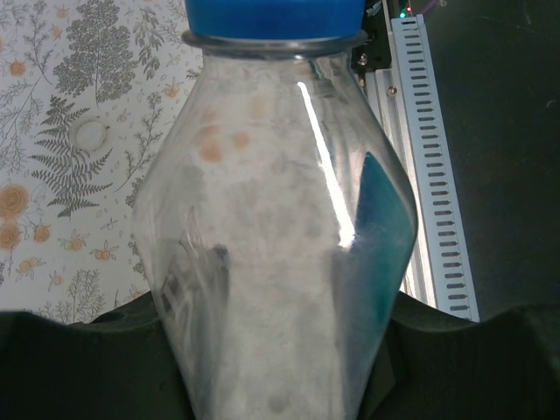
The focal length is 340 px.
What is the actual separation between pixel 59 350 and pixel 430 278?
369 millimetres

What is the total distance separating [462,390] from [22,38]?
1.927ft

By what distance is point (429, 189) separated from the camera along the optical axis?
1.232 feet

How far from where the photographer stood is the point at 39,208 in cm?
39.0

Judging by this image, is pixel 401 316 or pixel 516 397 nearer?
pixel 516 397

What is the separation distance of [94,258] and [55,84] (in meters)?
0.229

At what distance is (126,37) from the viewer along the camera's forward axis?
43.5cm

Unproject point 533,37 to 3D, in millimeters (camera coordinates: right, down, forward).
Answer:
(310, -210, 410)

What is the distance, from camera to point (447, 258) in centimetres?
35.9

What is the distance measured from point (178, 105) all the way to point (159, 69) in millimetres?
57

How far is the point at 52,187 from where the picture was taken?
395mm

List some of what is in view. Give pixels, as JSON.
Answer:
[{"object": "blue-labelled bottle", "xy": [280, 263]}]

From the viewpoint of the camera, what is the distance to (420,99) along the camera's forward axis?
15.70 inches

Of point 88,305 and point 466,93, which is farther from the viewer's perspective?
point 466,93

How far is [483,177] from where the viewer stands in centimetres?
37.6

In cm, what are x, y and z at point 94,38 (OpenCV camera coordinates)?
(-23.4, -22.2, 43.7)

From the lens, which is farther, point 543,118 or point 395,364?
point 543,118

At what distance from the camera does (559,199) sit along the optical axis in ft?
1.205
